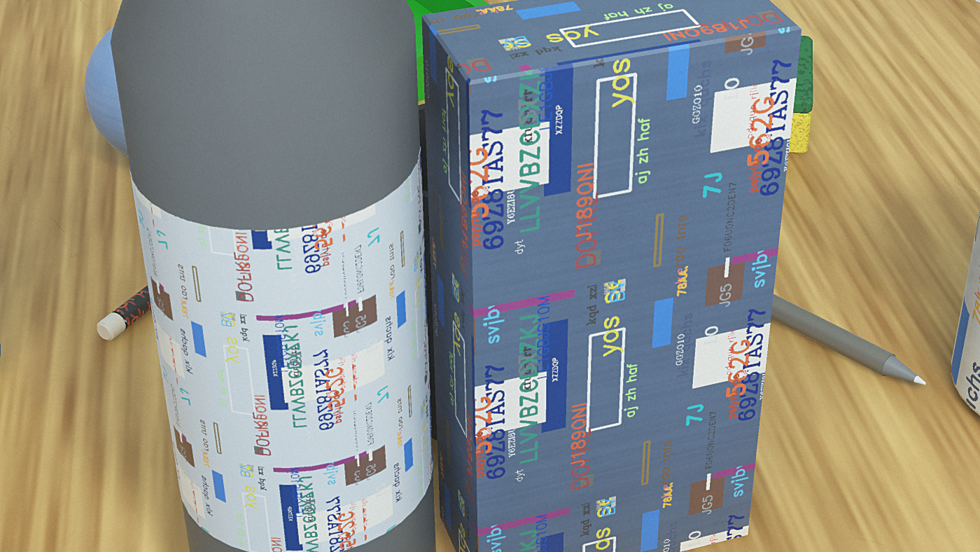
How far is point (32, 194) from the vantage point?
0.705 metres

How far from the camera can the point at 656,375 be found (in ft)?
1.566

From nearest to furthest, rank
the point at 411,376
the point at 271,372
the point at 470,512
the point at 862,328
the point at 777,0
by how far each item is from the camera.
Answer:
the point at 271,372 → the point at 411,376 → the point at 470,512 → the point at 862,328 → the point at 777,0

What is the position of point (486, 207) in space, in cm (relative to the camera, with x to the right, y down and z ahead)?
(-0.1, -1.8, 42.6)

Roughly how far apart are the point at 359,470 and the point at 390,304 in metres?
0.051

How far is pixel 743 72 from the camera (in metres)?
0.429

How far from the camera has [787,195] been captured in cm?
69.8

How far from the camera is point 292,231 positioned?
1.329ft

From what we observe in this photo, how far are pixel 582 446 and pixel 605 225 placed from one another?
76 millimetres

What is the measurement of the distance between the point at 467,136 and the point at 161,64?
0.078 m

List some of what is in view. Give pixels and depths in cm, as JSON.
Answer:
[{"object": "box", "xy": [603, 265], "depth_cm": 44.9}]

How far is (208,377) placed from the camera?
0.436 m

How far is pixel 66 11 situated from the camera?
85.3cm

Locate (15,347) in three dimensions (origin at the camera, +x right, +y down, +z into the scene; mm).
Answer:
(-177, 27, 615)

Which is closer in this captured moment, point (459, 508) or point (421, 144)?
point (459, 508)

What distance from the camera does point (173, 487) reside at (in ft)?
1.807

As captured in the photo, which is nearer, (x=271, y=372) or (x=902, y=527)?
(x=271, y=372)

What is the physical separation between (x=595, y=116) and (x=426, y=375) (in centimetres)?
9.6
